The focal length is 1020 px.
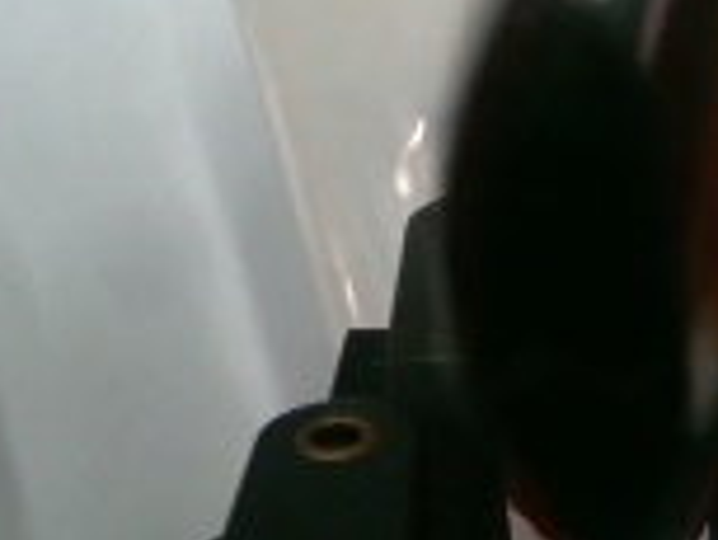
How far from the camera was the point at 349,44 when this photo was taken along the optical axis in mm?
216

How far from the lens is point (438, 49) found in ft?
0.741

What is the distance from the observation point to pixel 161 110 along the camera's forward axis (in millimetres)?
268

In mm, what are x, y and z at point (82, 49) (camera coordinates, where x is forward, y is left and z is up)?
(279, 72, 59)

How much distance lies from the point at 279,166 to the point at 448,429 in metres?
0.181

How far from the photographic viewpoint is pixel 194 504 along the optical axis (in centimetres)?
23.0

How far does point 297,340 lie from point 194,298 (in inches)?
1.08

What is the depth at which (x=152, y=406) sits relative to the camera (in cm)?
24.0

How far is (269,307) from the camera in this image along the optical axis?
0.243 m

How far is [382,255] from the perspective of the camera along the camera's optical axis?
9.58 inches

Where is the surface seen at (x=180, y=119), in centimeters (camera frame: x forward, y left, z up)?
(26.6, 4.4, 3.8)

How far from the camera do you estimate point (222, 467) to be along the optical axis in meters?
0.232

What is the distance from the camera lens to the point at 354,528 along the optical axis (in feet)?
0.213

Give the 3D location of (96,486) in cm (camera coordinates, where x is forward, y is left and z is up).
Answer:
(23.5, 5.6, -4.7)
